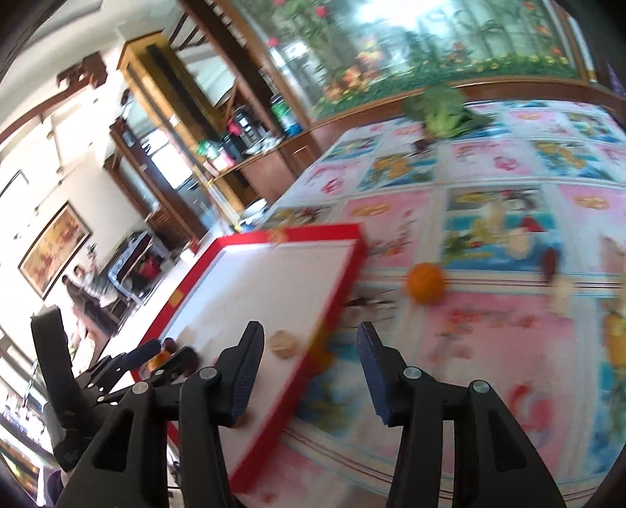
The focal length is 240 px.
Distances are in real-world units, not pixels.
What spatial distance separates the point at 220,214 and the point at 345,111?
1.54 meters

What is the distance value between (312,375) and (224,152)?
69.15 inches

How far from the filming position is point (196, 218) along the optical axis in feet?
10.91

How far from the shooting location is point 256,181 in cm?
163.1

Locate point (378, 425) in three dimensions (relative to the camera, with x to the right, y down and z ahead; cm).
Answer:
(4.1, 9.6, 11.6)

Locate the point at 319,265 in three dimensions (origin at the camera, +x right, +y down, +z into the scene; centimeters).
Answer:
(0.9, 0.1, 24.7)

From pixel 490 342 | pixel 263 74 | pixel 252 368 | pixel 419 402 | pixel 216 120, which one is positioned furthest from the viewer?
pixel 216 120

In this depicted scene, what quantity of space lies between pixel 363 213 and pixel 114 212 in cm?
497.7

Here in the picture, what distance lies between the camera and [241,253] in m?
0.35

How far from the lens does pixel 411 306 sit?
0.545 ft

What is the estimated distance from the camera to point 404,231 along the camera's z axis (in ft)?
0.75

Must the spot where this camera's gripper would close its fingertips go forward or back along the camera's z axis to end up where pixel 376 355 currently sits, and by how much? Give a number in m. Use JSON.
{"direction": "back", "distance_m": 0.043}

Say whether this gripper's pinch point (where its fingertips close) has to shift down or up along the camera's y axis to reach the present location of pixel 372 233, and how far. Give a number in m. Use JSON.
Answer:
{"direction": "up", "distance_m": 0.070}

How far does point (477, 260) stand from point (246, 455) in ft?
0.71

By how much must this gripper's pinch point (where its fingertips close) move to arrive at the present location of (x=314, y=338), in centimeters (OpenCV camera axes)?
(0.2, 1.4, 2.9)

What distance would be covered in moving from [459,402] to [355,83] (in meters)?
1.39

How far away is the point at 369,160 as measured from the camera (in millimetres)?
402

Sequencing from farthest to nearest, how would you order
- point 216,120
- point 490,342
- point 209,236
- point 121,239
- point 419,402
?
point 121,239, point 209,236, point 216,120, point 490,342, point 419,402

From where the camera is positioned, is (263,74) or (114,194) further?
(114,194)

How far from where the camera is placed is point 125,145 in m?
2.34

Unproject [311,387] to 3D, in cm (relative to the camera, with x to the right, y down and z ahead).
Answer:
(0.1, 8.8, 15.8)

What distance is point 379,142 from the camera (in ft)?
1.47

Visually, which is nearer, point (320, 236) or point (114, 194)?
point (320, 236)

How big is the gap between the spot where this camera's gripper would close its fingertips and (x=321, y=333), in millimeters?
40

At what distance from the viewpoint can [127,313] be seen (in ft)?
9.23

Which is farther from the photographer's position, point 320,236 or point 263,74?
point 263,74

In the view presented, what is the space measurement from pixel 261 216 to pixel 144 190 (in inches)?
119.80
